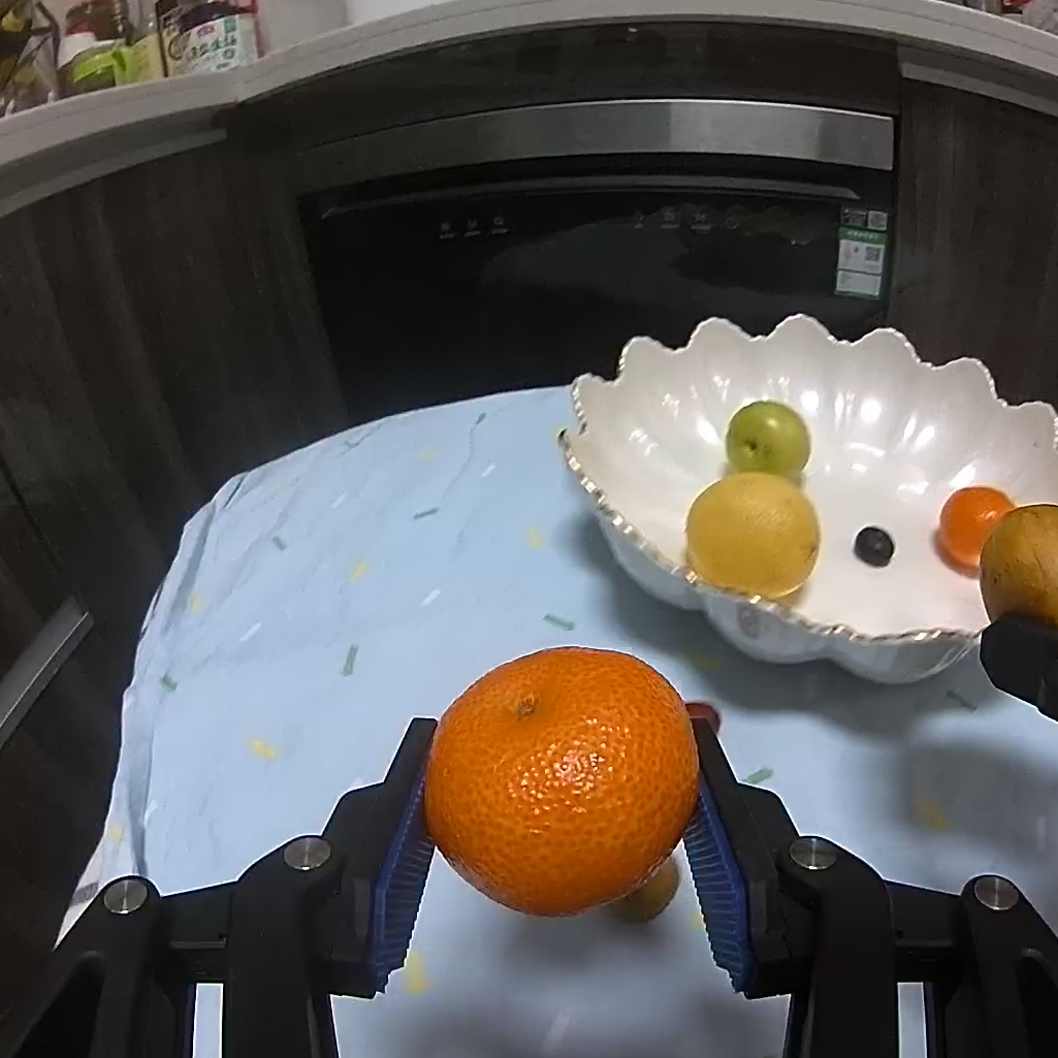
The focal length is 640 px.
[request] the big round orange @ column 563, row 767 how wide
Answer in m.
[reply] 0.042 m or so.
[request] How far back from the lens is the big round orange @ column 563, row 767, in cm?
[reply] That's 8.7 cm.
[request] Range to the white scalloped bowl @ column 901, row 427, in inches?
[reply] The white scalloped bowl @ column 901, row 427 sits about 14.0 in away.
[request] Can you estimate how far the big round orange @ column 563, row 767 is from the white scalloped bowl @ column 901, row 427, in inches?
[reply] My estimate is 14.4 in.
